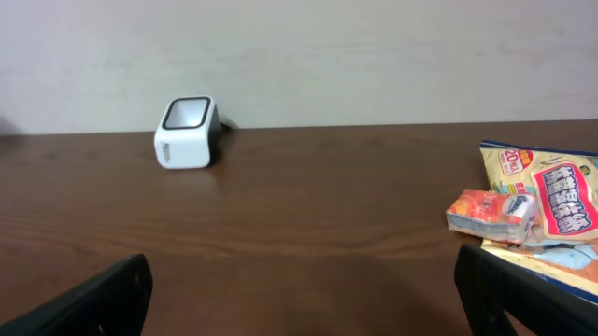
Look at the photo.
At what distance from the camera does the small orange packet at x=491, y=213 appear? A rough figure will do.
It's about 31 cm away.
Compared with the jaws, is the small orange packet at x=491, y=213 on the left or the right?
Confirmed: right.
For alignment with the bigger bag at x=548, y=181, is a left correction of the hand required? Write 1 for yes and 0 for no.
0
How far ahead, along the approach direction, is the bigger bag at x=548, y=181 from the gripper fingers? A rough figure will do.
Approximately 22 cm.
